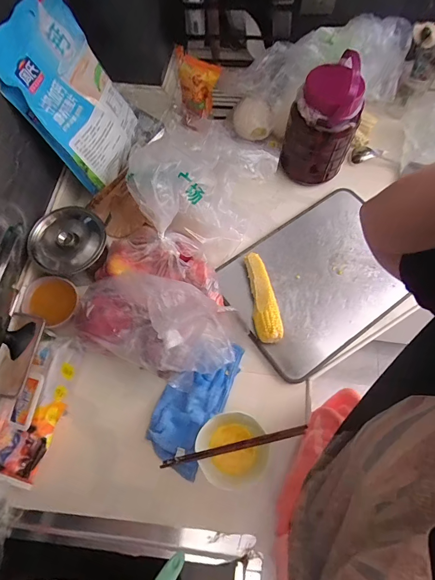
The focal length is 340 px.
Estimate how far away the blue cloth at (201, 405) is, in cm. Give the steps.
Edges: (237, 345), (181, 476)
True span ≈ 27.2 cm
Span in pixels = √((237 - 181)² + (476 - 345)²) = 142 px
Depth = focal length · true span / span in pixels = 340 · 27.2 / 142 = 65.1 cm
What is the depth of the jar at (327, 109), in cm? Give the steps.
Edges: (350, 49), (298, 184)
True span ≈ 31.1 cm
Span in pixels = √((350 - 298)² + (184 - 49)²) = 145 px
Depth = focal length · true span / span in pixels = 340 · 31.1 / 145 = 72.9 cm
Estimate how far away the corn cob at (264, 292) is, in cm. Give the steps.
Edges: (253, 252), (271, 344)
True span ≈ 19.0 cm
Span in pixels = √((271 - 253)² + (344 - 252)²) = 94 px
Depth = focal length · true span / span in pixels = 340 · 19.0 / 94 = 68.7 cm
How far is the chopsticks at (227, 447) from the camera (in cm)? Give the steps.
Edges: (160, 465), (306, 429)
True span ≈ 25.3 cm
Span in pixels = √((306 - 160)² + (465 - 429)²) = 150 px
Depth = focal length · true span / span in pixels = 340 · 25.3 / 150 = 57.3 cm
